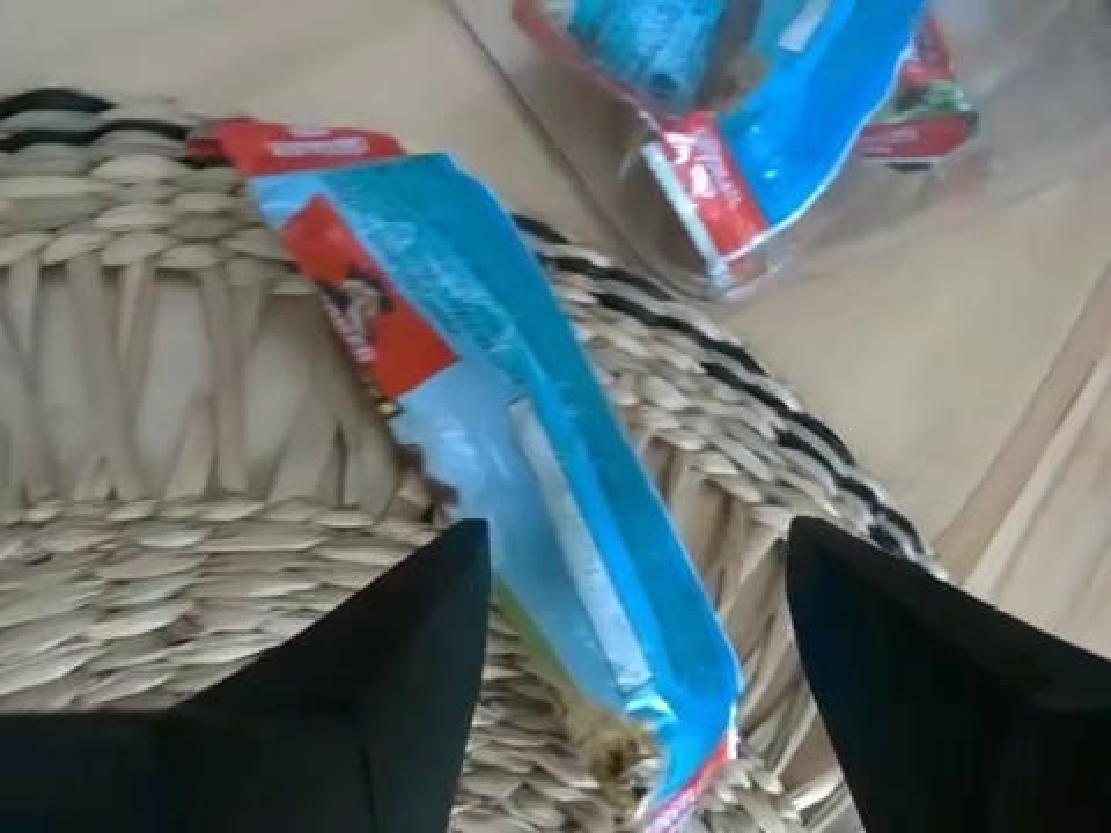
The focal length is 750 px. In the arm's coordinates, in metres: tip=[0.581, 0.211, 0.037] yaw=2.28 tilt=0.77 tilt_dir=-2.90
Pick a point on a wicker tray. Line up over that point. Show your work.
Wicker tray: pixel (121, 487)
Where the gripper would land: (624, 548)
Offset right in the picture ≈ -0.071 m
Offset up in the picture ≈ 0.007 m
Picture right, in the arm's axes = (cos(yaw), sin(yaw)) = (cos(2.28), sin(2.28)) = (-0.651, 0.759)
Picture up, in the arm's axes = (-sin(yaw), cos(yaw)) = (-0.759, -0.651)
Move = offset right × picture right + offset up × picture up = -0.071 × (-0.651, 0.759) + 0.007 × (-0.759, -0.651) = (0.041, -0.058) m
Target = tip + move = (0.581, 0.211) + (0.041, -0.058) = (0.622, 0.153) m
Distance to move = √(0.041² + (-0.058)²) = 0.071 m
Lined up before the move (within 0.02 m)? 0.071 ≥ 0.02, so no
